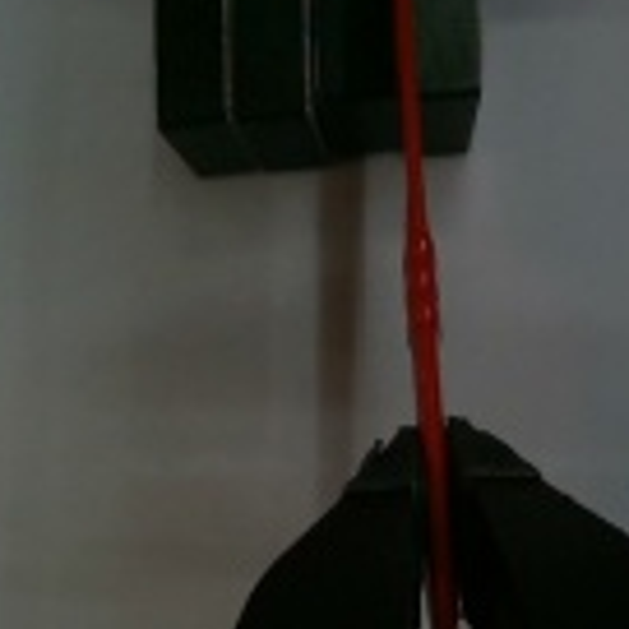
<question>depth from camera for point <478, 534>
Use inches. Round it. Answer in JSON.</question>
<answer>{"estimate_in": 4}</answer>
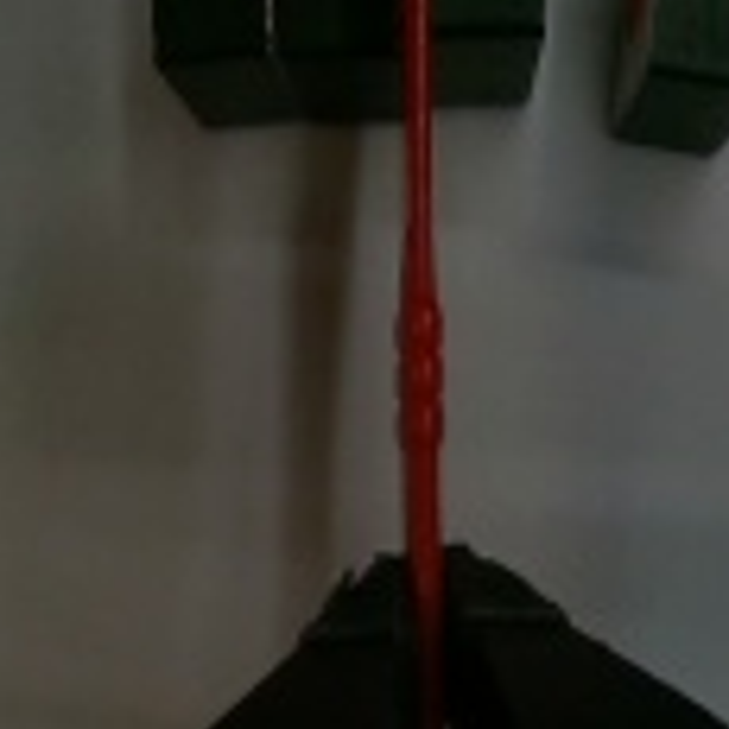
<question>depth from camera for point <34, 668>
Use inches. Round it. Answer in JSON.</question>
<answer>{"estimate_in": 8}</answer>
